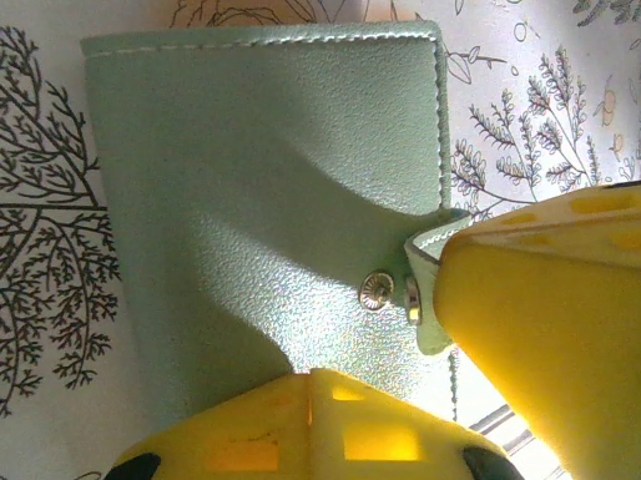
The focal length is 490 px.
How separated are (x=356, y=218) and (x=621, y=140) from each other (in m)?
0.167

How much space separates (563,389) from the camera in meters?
0.067

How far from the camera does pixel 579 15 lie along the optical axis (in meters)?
0.167

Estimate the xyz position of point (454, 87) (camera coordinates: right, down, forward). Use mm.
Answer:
(37, -42, 133)

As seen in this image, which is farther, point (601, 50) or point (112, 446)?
point (601, 50)

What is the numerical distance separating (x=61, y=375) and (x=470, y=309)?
0.070 meters

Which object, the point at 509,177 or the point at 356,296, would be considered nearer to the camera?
the point at 356,296

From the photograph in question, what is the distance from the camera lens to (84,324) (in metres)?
0.084

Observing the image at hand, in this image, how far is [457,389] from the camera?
0.126 metres

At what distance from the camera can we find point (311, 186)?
0.282ft

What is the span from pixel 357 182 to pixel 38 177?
5.4 centimetres

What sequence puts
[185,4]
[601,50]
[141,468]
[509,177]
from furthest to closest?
[601,50]
[509,177]
[185,4]
[141,468]

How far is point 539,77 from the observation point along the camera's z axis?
158 mm

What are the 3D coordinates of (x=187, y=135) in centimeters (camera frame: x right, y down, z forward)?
(-2.0, -1.6, 7.3)

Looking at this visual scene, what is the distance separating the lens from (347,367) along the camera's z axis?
99 mm

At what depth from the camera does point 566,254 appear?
67mm

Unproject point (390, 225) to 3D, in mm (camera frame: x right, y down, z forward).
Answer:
(14, -3, 98)

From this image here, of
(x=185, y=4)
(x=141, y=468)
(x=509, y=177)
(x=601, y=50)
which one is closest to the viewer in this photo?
(x=141, y=468)

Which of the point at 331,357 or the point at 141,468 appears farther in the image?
the point at 331,357

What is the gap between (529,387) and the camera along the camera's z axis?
0.071m

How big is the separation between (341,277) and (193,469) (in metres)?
0.043

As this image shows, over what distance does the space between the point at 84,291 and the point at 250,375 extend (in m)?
0.032

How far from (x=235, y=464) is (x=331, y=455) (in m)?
0.013
